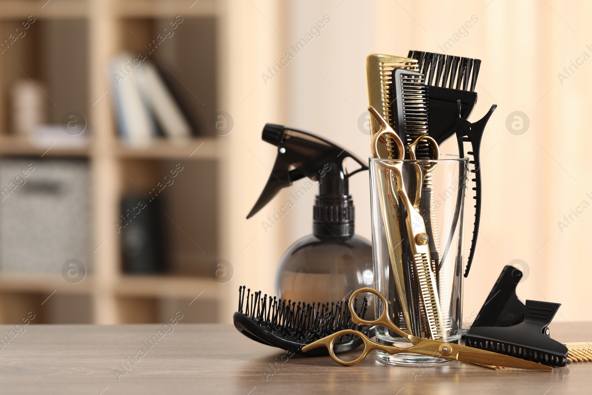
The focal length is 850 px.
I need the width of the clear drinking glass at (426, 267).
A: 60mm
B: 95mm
A
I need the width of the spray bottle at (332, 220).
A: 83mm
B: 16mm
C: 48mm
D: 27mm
A
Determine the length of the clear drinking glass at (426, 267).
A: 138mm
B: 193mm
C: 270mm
A
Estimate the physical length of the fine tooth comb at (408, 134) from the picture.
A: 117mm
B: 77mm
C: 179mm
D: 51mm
C
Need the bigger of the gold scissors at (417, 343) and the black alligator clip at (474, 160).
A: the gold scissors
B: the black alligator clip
A
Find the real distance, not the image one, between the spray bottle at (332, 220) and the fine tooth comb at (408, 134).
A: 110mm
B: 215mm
A
